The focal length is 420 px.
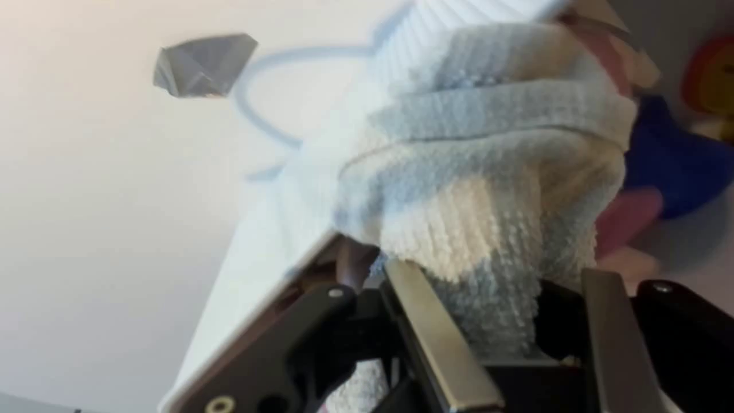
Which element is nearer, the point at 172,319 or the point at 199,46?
the point at 199,46

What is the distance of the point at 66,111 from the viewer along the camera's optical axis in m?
0.303

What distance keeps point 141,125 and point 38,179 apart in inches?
4.16

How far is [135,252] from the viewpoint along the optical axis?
0.381 m

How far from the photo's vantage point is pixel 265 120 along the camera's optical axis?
1.016ft

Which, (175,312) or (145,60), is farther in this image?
(175,312)

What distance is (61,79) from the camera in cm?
29.0

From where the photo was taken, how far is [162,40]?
0.904 feet

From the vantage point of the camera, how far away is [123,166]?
0.330 metres

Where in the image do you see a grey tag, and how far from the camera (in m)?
[205, 65], 0.286 m

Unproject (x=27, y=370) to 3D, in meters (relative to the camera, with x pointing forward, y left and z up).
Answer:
(0.483, 0.392, -0.185)

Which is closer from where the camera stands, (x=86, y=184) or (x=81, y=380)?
(x=86, y=184)

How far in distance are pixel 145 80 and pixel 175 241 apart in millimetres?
146

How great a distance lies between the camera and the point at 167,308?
0.424 m

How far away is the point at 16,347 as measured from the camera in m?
0.457

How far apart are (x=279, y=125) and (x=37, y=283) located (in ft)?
0.973

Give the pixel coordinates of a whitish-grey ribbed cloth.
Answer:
(488,108)

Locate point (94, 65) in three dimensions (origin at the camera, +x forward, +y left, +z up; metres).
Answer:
(0.284, 0.186, 0.097)

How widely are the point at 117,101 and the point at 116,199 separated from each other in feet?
0.293
